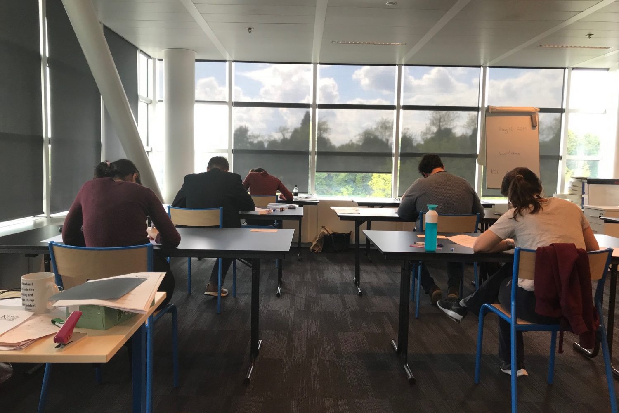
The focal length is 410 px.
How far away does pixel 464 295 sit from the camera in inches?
152

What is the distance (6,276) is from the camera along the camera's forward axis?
2.79 meters

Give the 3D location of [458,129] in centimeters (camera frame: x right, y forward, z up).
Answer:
(235, 647, 122)

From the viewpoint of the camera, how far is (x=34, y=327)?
1039mm

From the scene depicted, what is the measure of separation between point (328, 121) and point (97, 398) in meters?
5.20

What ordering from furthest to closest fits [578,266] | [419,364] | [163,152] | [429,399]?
[163,152], [419,364], [429,399], [578,266]

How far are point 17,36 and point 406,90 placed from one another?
5.02m

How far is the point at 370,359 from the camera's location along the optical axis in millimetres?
2518

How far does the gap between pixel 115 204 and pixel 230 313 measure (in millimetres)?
1548

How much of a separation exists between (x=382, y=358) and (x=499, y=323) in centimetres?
72

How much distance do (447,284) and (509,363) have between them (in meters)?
1.28

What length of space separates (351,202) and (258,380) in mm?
4113

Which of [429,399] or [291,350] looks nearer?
[429,399]

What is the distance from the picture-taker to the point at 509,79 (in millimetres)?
6398

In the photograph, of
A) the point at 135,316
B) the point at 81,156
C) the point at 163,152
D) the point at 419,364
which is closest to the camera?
the point at 135,316

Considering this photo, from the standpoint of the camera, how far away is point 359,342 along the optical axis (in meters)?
2.77

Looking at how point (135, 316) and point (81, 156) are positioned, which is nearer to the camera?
point (135, 316)

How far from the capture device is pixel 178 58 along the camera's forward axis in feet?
18.6

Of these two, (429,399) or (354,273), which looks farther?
(354,273)

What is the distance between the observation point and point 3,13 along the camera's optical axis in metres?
2.94

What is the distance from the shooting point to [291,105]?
6.41 metres

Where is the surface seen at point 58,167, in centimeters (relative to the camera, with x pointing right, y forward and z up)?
(-230, 375, 35)

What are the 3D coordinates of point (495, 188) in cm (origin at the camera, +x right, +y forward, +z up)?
(263, 578, 25)
